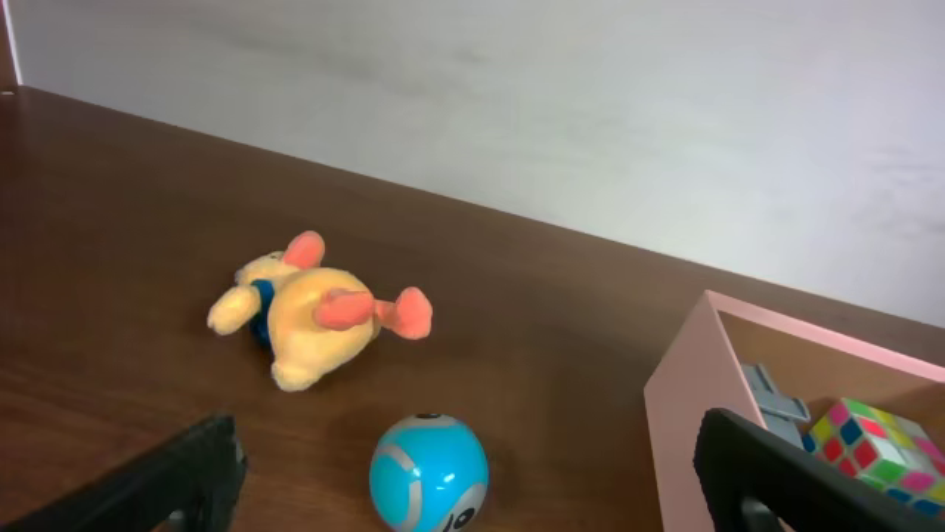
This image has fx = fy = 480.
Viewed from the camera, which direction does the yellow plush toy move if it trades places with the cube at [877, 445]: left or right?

Right.

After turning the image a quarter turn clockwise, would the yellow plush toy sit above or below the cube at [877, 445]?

Above.

